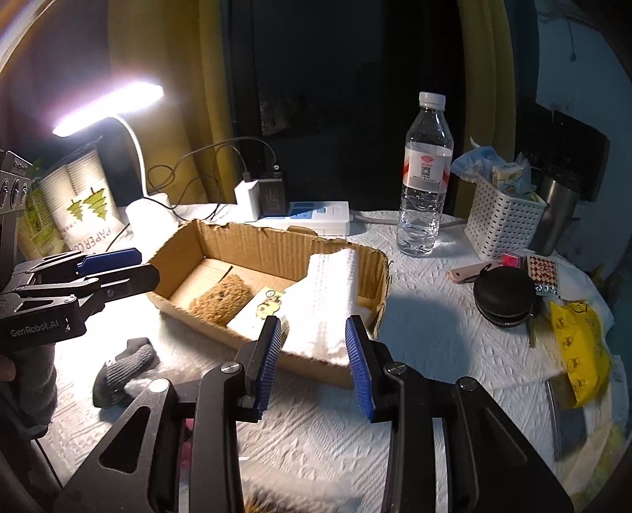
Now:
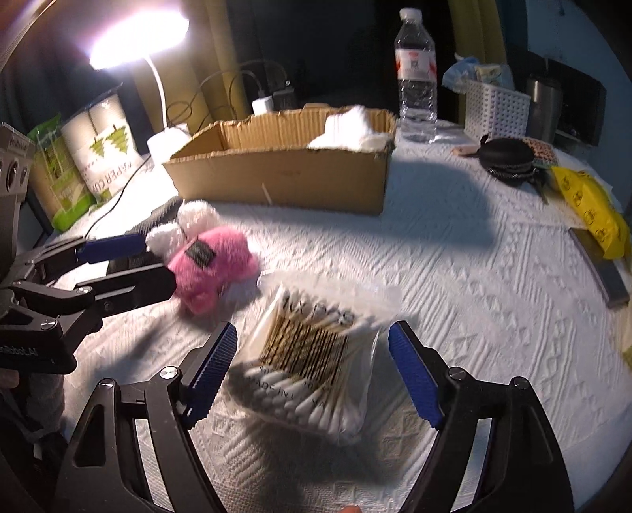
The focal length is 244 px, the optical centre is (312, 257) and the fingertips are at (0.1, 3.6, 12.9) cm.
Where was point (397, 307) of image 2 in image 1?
[347, 489]
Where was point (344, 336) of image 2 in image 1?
out of view
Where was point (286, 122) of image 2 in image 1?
[267, 239]
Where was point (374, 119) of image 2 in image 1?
[365, 258]
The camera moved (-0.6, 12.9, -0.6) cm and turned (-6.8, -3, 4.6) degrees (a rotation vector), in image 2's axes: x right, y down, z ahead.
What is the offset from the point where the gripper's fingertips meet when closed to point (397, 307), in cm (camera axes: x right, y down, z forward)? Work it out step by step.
In image 1: (347, 489)
Lens distortion: too large to triangulate
Depth by eye ≈ 14.5 cm
Right of the camera ≈ 5.4 cm
Down from the camera ≈ 3.2 cm
From the fingertips = (right, down, depth) − fingertips = (5.4, 3.2, 14.5) − (0.1, 3.6, 12.9) = (5.3, -0.4, 1.6) cm
Is that point where the fingertips would close? no
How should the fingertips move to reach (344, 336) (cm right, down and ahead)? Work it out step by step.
In image 1: out of view, so can't triangulate
Depth by eye ≈ 11.0 cm
Right of the camera = (x − centre x) × depth / focal length = (344 − 312) × 11.0 / 244 = 1.4 cm
Down from the camera = (y − centre y) × depth / focal length = (336 − 257) × 11.0 / 244 = 3.6 cm
From the fingertips = (right, down, depth) − fingertips = (1.4, 3.6, 11.0) − (0.1, 3.6, 12.9) = (1.3, 0.0, -1.9) cm
Is that point where the fingertips would close? yes
